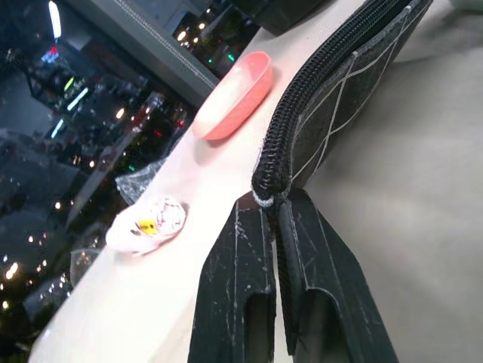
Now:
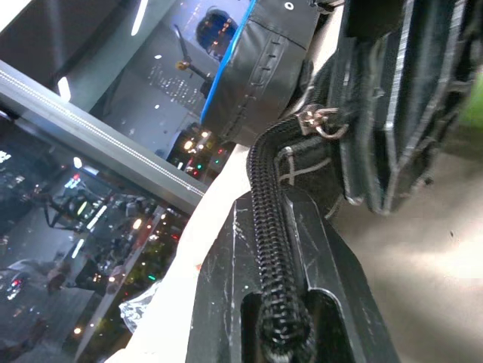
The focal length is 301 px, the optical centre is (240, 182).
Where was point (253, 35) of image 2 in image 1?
out of view
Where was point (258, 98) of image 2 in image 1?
out of view
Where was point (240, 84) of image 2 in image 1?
out of view
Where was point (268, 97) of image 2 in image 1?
out of view
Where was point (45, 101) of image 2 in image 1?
out of view
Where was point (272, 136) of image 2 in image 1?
on the gripper
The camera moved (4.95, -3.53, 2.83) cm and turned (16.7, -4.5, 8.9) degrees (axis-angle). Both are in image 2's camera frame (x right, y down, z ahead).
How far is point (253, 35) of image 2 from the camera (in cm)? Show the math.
Match in image 1: out of view, so can't triangulate
Depth ≈ 40.8 cm
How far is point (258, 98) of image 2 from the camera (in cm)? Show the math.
Match in image 1: out of view, so can't triangulate
Depth ≈ 41.2 cm
